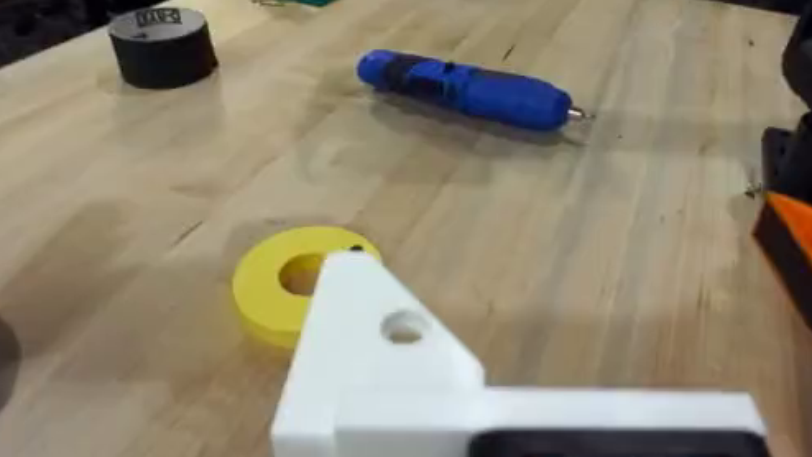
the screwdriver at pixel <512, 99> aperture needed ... 4.3 centimeters
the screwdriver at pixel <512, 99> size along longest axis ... 22.3 centimeters
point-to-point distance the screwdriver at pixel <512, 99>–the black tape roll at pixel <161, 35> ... 33.2 centimeters
